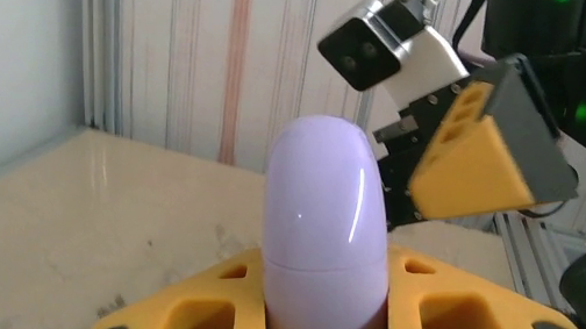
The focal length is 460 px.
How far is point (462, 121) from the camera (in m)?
0.177
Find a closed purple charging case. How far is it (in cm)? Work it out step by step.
Pixel: (326, 259)
Edge pixels: (262, 249), (387, 249)
Apparent size = 387 − 262 = 125 px
True size ≈ 1.9 cm
Depth = focal length × true size ÷ apparent size = 460 × 1.9 ÷ 125 = 7.0 cm
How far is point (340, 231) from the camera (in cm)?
6.5
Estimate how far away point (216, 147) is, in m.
0.823
